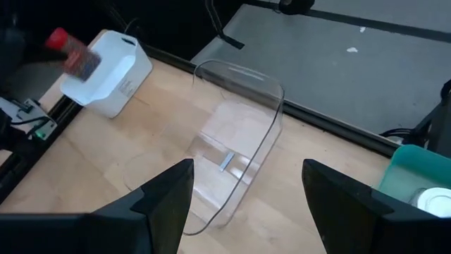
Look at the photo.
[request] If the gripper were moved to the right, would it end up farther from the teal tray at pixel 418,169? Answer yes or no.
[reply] no
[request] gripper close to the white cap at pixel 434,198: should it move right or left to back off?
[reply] left
